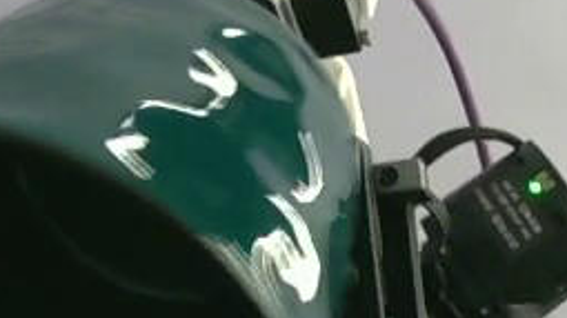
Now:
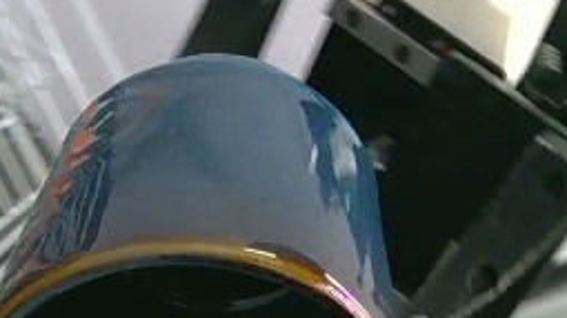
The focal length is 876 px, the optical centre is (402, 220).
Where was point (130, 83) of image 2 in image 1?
moved
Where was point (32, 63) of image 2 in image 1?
out of view
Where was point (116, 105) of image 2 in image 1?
moved
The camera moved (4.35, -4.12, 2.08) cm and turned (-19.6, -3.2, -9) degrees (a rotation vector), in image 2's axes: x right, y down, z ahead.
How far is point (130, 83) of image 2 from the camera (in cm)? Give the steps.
In image 1: it moved, so can't triangulate
Depth by eye ~ 16.0 cm
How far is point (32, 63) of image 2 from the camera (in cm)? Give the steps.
In image 1: out of view, so can't triangulate
Depth by eye ~ 78.1 cm
